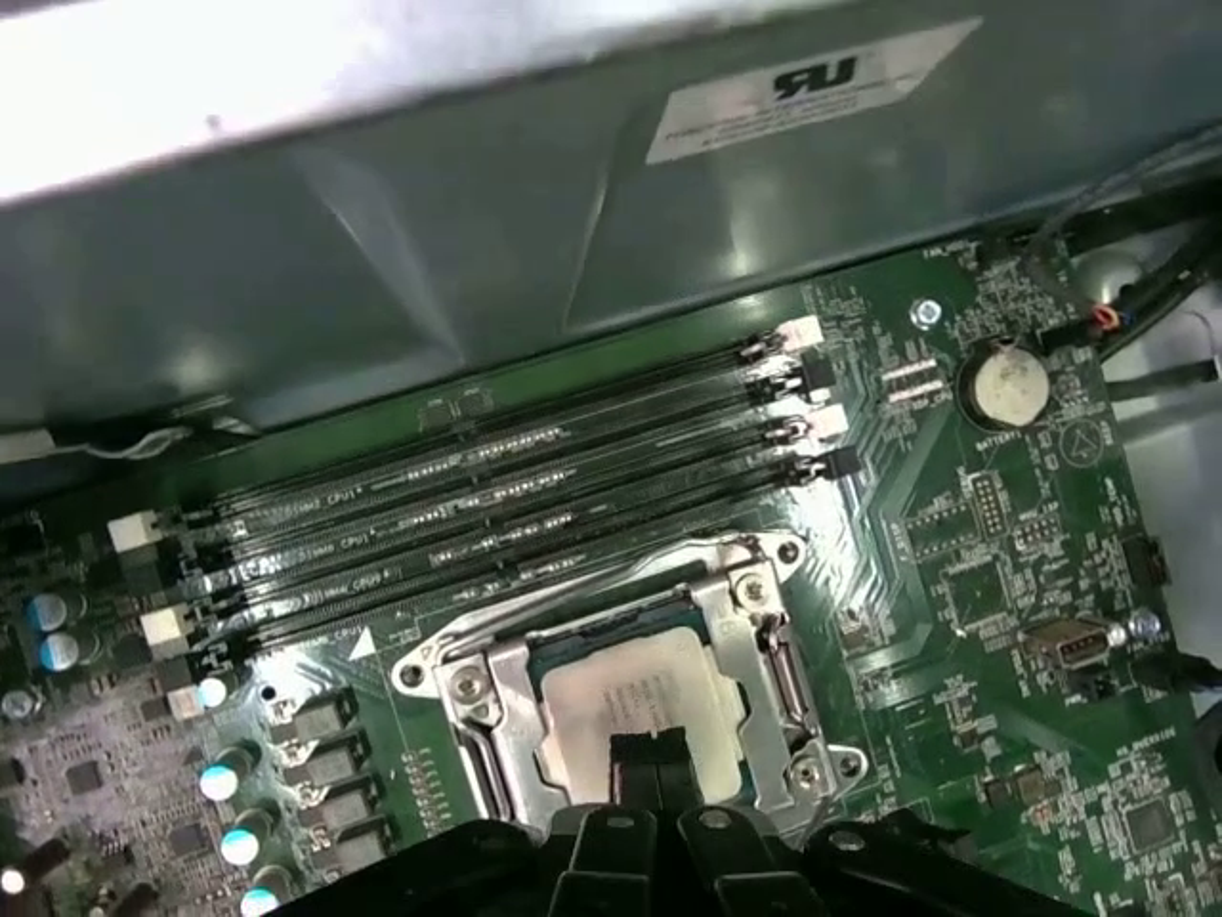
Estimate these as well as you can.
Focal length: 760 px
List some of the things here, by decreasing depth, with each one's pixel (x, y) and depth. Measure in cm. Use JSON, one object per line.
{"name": "black cable", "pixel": [1171, 379], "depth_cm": 21.6}
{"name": "silver screw", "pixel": [1146, 625], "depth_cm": 19.6}
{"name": "black cable", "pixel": [1033, 256], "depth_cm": 19.4}
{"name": "green motherboard", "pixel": [972, 606], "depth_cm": 19.2}
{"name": "silver screw", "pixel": [925, 314], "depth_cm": 19.0}
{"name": "silver screw", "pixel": [804, 770], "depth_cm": 18.1}
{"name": "silver screw", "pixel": [751, 591], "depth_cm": 18.0}
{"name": "silver screw", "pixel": [468, 684], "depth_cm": 17.3}
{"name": "metal CPU socket bracket", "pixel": [478, 667], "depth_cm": 17.3}
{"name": "cylindrical capacitor", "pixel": [243, 841], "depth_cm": 16.3}
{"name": "cylindrical capacitor", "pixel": [220, 780], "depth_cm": 16.3}
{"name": "cylindrical capacitor", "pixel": [60, 650], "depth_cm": 15.9}
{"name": "cylindrical capacitor", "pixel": [46, 612], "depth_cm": 15.9}
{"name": "silver screw", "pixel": [846, 841], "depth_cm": 10.2}

